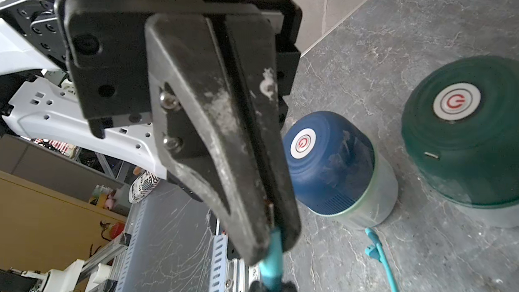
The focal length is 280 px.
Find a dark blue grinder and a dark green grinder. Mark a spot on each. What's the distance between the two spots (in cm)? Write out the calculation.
Dark blue grinder: at (329, 161), depth ~ 23.5 cm
Dark green grinder: at (485, 131), depth ~ 16.0 cm
Offset across the image ~ 7.9 cm
Depth offset = 23.5 - 16.0 = 7.5 cm
Distance = sqrt(offset across the image**2 + depth offset**2) = sqrt(7.9**2 + 7.5**2) = 10.9 cm
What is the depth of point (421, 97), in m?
0.195
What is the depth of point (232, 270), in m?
0.417
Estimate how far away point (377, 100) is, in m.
0.376
